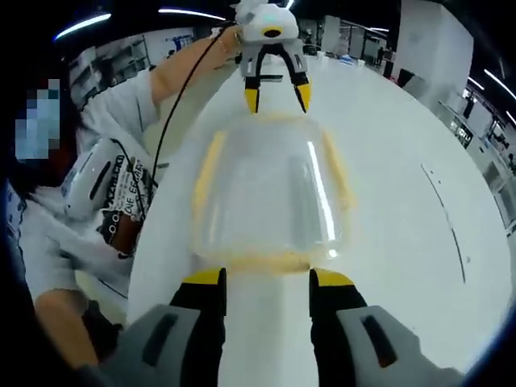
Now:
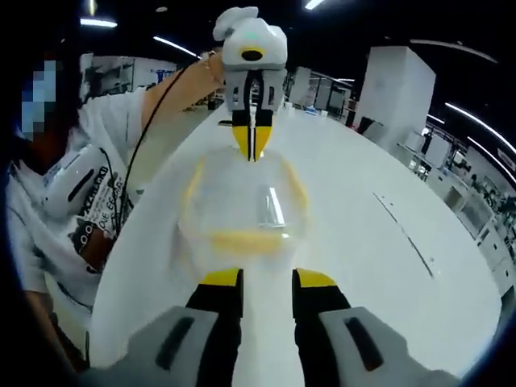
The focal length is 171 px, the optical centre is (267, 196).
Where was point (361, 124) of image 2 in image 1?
[400, 76]
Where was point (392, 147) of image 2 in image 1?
[433, 104]
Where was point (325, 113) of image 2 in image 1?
[362, 62]
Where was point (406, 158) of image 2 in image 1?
[448, 118]
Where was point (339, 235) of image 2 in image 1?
[381, 222]
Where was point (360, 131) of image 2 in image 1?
[401, 84]
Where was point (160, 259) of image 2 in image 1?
[183, 255]
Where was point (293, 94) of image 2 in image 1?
[325, 43]
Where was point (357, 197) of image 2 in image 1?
[404, 171]
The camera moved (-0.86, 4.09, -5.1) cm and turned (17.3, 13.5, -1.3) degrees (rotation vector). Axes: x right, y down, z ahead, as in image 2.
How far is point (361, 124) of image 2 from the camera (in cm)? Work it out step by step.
In image 1: (400, 76)
Lens distortion: too large to triangulate
Depth ≈ 243.0 cm
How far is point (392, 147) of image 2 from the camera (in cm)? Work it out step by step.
In image 1: (433, 104)
Lens distortion: too large to triangulate
Depth ≈ 223.7 cm
